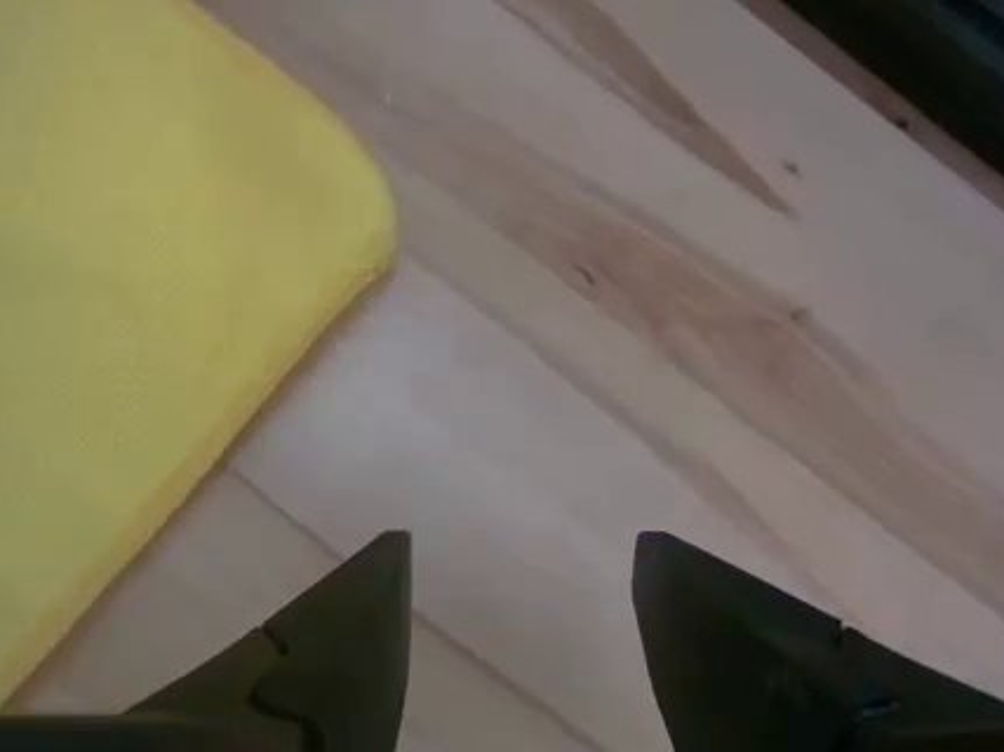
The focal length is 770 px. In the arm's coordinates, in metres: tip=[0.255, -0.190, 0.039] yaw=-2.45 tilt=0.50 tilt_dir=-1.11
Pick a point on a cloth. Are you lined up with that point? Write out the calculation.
Cloth: pixel (43, 236)
Going straight down, the gripper lands at: (470, 547)
Offset right in the picture ~ -0.091 m
Offset up in the picture ~ 0.064 m
Picture right, in the arm's axes = (cos(yaw), sin(yaw)) = (cos(-2.45), sin(-2.45)) = (-0.770, -0.638)
Picture up, in the arm's axes = (-sin(yaw), cos(yaw)) = (0.638, -0.770)
Move = offset right * picture right + offset up * picture up = -0.091 * (-0.770, -0.638) + 0.064 * (0.638, -0.770) = (0.111, 0.009) m
Goal = tip + move = (0.255, -0.190) + (0.111, 0.009) = (0.366, -0.181) m
Length of the move = sqrt(0.111**2 + 0.009**2) = 0.111 m
Lined up (within 0.02 m)? 0.111 >= 0.02, so no
